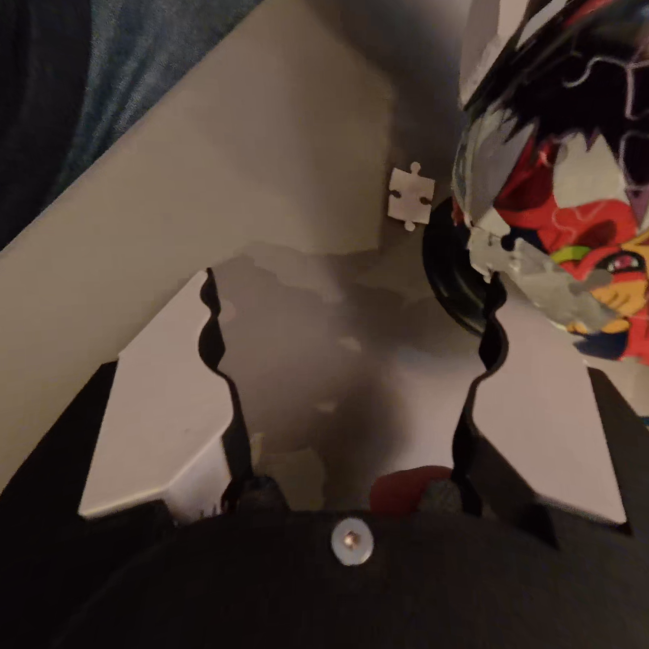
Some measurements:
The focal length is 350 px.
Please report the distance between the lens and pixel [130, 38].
19.2 cm.

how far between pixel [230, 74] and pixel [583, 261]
19.8 cm.

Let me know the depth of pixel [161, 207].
16.2 cm.

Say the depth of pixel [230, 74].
18.6 cm.

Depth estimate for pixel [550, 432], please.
6.8 cm.

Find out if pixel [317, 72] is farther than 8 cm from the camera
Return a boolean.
True

